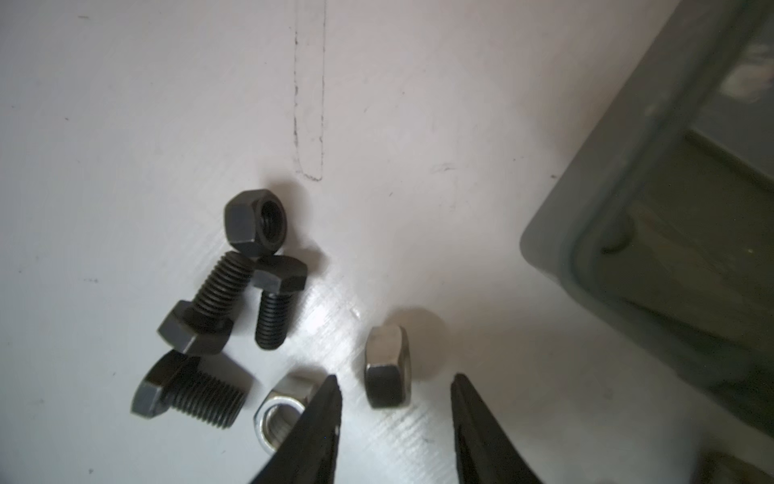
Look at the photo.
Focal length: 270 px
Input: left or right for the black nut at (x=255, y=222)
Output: left
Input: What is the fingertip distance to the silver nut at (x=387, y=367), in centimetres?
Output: 1.7
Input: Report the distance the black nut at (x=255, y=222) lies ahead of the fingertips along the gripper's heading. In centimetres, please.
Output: 2.3
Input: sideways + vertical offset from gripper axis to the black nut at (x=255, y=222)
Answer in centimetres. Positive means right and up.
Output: [-4.7, 5.1]
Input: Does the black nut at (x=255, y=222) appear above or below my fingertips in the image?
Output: above
